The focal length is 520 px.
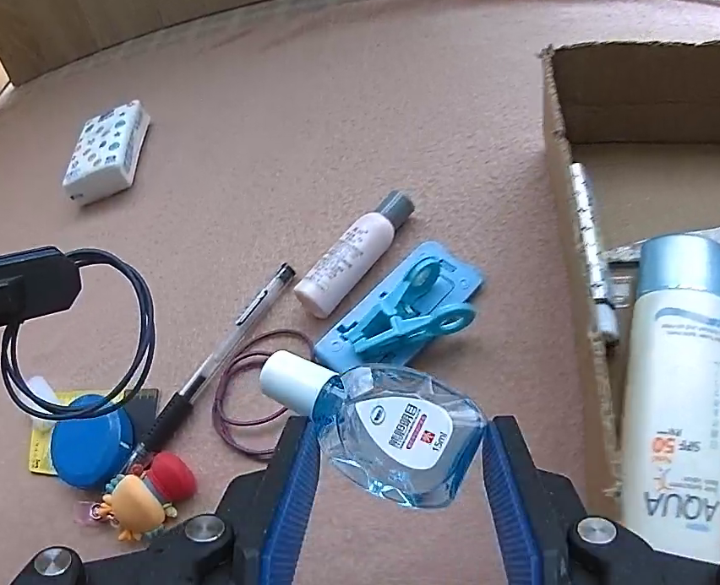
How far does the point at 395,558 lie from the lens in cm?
18.1

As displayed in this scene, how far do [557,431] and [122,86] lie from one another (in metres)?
0.46

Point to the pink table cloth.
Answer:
(313, 108)

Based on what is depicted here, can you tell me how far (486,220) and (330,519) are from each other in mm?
155

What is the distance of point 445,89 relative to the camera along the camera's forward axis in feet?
1.00

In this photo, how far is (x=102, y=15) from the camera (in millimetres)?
459

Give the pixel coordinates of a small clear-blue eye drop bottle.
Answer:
(397, 446)

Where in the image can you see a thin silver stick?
[591, 243]

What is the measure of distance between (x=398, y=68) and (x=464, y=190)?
0.12 m

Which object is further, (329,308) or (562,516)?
(329,308)

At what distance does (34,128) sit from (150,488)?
0.42 m

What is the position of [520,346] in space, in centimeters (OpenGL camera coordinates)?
(6.7, -2.3, -21.2)

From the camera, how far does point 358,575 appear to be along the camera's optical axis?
181mm

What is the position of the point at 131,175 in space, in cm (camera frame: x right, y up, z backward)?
(-16.0, 8.1, -33.2)

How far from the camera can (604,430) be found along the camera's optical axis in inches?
5.06

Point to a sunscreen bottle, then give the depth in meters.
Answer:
[680,395], 0.150 meters

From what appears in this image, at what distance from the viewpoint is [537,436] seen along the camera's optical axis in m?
0.19

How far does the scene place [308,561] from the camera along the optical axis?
0.19 m

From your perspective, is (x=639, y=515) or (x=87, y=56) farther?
(x=87, y=56)

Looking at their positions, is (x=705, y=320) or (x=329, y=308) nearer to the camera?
(x=705, y=320)

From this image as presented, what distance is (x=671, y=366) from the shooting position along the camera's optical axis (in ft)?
0.52
